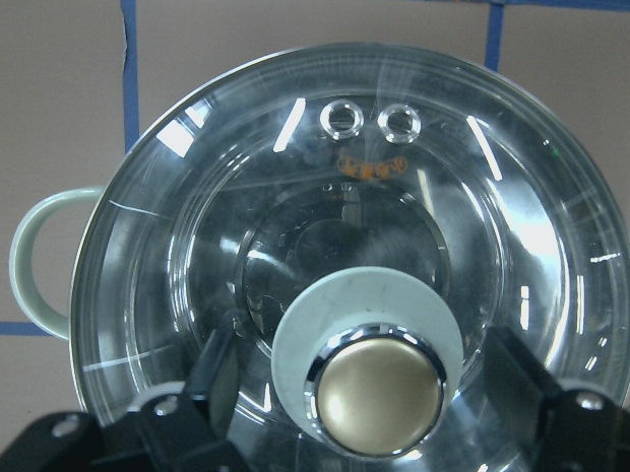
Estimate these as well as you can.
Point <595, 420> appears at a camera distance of 9.5 centimeters.
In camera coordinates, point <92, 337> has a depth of 19.7 centimeters.
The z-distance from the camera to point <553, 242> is 20.3 centimeters.
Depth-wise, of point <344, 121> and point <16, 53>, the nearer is point <344, 121>.
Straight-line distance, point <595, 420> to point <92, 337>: 18.0 centimeters.
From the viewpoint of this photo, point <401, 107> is 18.3 centimeters away.
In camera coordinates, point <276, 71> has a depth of 18.3 centimeters.
